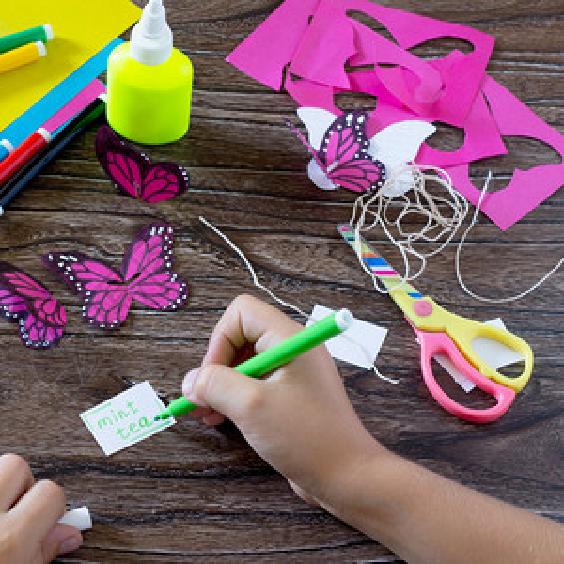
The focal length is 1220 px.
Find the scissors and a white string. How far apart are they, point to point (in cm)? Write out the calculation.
Scissors: at (448, 339), depth ≈ 59.7 cm
White string: at (292, 305), depth ≈ 61.0 cm
Gap in the image plane ≈ 7.6 cm
Depth gap = 61.0 − 59.7 = 1.3 cm
Straight-line distance = √(gap in the image plane² + depth gap²) = √(7.6² + 1.3²) = 7.7 cm
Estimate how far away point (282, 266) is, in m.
0.622
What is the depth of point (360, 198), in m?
0.641
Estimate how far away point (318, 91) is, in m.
0.680
